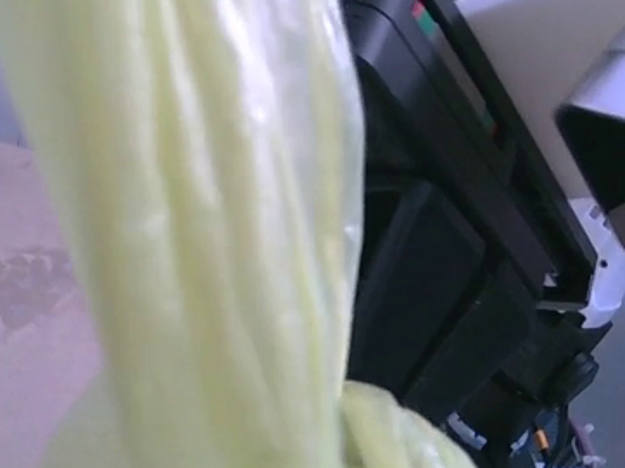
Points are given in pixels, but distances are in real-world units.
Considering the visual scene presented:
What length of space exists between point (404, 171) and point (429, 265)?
0.015m

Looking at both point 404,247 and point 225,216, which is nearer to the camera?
point 225,216

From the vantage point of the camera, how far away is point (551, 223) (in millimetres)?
136

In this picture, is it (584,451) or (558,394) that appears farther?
(584,451)

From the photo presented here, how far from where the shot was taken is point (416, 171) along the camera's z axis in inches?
3.97

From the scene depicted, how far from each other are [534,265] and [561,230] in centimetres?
1.8

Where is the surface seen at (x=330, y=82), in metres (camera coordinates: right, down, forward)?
(0.002, -0.017, 0.075)

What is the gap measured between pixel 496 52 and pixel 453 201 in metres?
0.025

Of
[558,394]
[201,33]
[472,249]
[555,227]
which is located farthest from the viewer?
[558,394]

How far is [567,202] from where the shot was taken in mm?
134

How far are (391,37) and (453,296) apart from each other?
4.4cm

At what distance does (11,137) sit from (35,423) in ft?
1.294

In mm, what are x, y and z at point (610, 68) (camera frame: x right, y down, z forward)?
(36, -20, 82)

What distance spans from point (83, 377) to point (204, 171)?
17.16 inches

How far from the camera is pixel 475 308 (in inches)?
4.42

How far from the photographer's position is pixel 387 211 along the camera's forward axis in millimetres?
100

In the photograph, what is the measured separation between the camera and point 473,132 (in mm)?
106

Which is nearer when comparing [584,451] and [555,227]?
[555,227]

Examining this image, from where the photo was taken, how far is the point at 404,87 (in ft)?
0.301

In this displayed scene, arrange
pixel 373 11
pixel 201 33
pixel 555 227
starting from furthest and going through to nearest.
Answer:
pixel 555 227 > pixel 373 11 > pixel 201 33

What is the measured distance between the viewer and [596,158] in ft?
0.290

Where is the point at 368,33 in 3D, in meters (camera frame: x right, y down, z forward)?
(0.007, -0.026, 0.087)

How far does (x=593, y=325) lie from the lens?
44.7 cm
